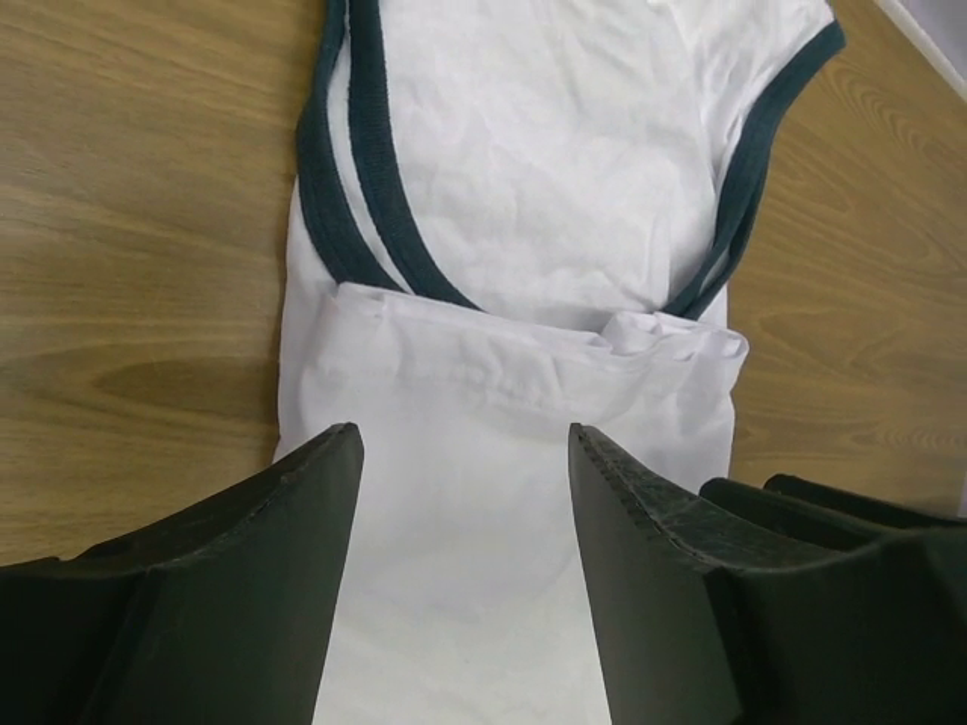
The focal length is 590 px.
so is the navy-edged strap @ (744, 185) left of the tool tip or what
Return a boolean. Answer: false
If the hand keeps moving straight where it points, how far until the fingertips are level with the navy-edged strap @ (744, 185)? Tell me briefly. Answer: 19.0 cm or so.
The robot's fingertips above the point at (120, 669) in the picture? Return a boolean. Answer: True.
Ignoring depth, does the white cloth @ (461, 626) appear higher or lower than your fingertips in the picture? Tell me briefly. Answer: The white cloth @ (461, 626) is lower in the picture.
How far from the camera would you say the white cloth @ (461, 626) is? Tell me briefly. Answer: 26.4 cm.
